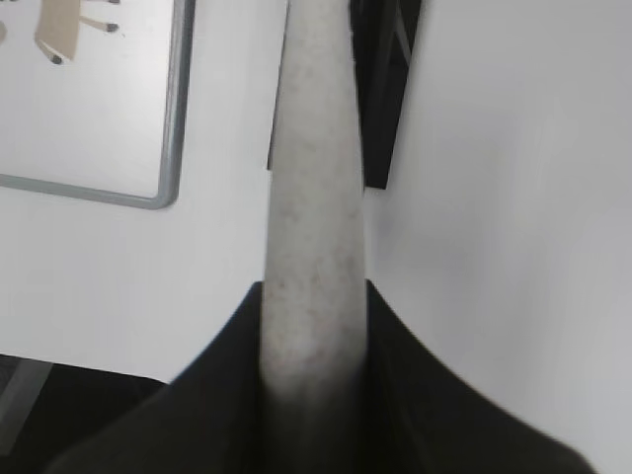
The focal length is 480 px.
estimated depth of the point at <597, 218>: 32.6 cm
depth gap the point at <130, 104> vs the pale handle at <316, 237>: 20.5 cm
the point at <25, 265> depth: 32.3 cm
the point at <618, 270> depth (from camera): 33.5 cm
